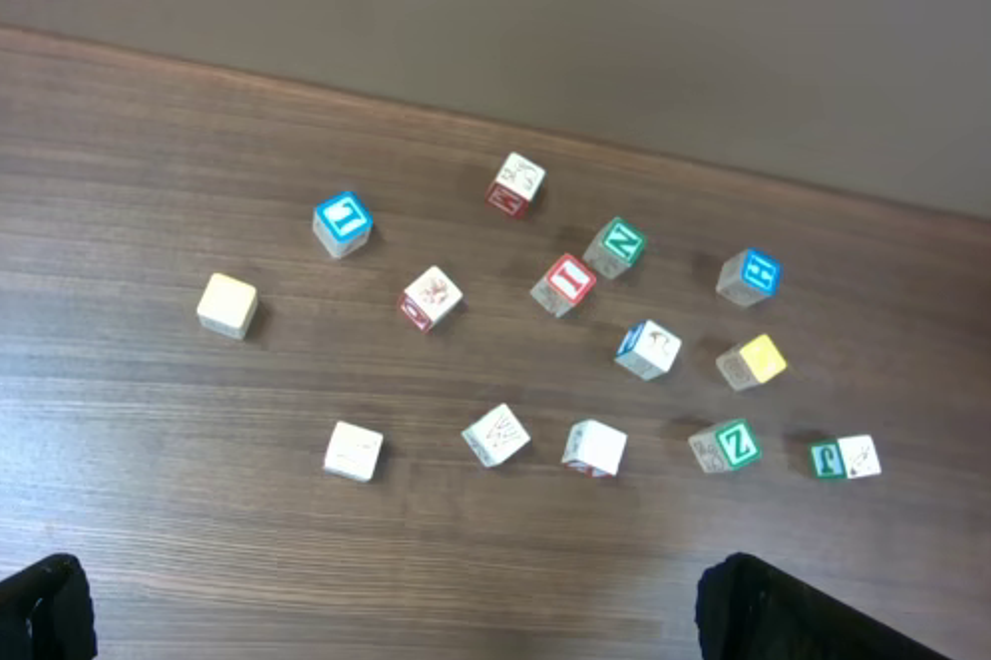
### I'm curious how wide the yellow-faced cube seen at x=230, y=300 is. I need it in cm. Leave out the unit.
3.3

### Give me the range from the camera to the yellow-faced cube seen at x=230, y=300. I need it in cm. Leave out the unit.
41.8

